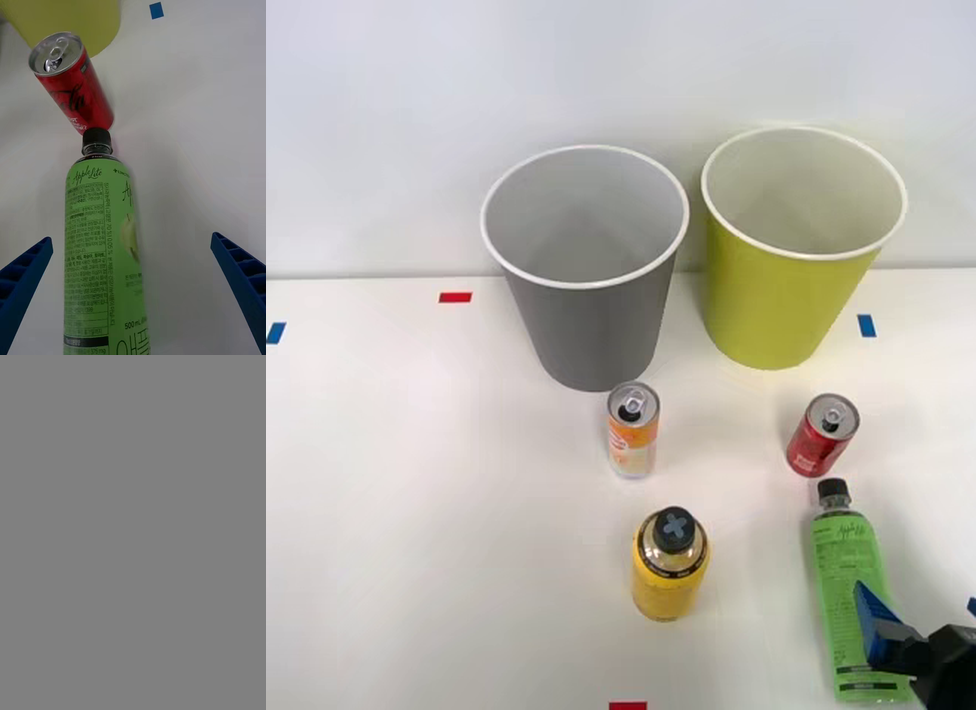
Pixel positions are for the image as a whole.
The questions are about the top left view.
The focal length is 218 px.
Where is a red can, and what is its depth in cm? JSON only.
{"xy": [72, 83], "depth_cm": 19.5}
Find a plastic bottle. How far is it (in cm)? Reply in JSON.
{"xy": [102, 249], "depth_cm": 16.1}
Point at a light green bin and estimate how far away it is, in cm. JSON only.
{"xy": [72, 20], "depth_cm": 27.8}
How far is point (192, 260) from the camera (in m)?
0.203
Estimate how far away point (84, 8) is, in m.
0.275
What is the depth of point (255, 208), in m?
0.208
